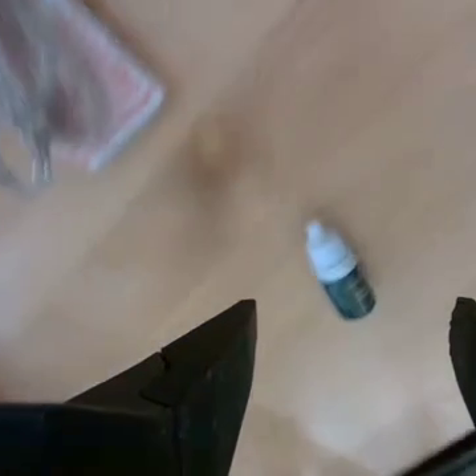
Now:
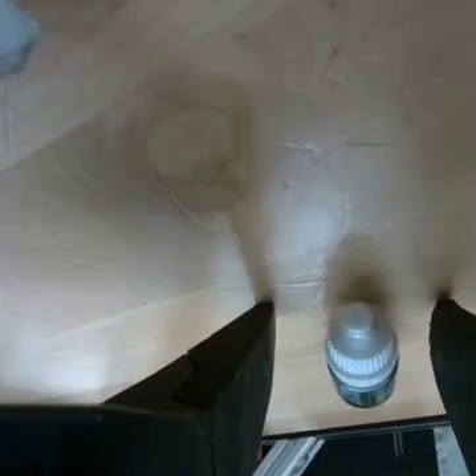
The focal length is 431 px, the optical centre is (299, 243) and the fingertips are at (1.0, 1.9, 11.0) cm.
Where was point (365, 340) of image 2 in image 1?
[314, 233]
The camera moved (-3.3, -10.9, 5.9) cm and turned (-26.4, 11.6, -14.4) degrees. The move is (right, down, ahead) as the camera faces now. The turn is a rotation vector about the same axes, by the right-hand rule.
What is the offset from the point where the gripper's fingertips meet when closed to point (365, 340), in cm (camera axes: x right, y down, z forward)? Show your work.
In image 1: (314, 233)
Lens distortion: small
With the camera's turn undone = (314, 233) rotated by (26.4, -11.6, 14.4) degrees = (252, 9)
Parallax in y = 9 - 340 = -331 px
Pixels from centre = 9 - 243 = -234 px
Depth = (focal length * move down - pixels from centre * move ahead) / parallax = (431 * (-10.9) - (-234) * 5.9) / (-331) = (-4697.9 - (-1380.6)) / (-331) = -3317.3 / (-331) = 10.0 cm
Right of the camera = (x - centre x) * depth / focal length = (365 - 299) * 10.0 / 431 = 1.5 cm
Down from the camera = (y - centre y) * depth / focal length = (340 - 243) * 10.0 / 431 = 2.3 cm
From the fingertips = (right, down, depth) - fingertips = (1.5, 2.3, 10.0) - (1.0, 1.9, 11.0) = (0.5, 0.4, -1.0) cm
Would the fingertips close on that exact spot? yes
